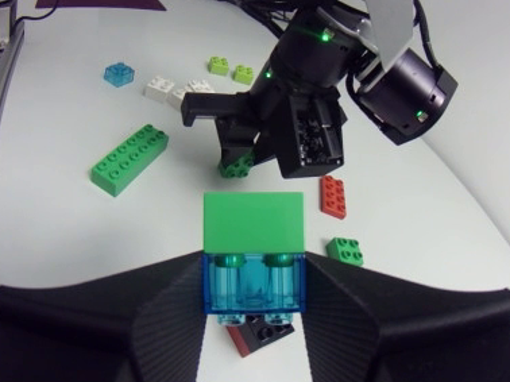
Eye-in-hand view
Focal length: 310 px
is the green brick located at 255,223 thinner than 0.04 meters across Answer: Yep
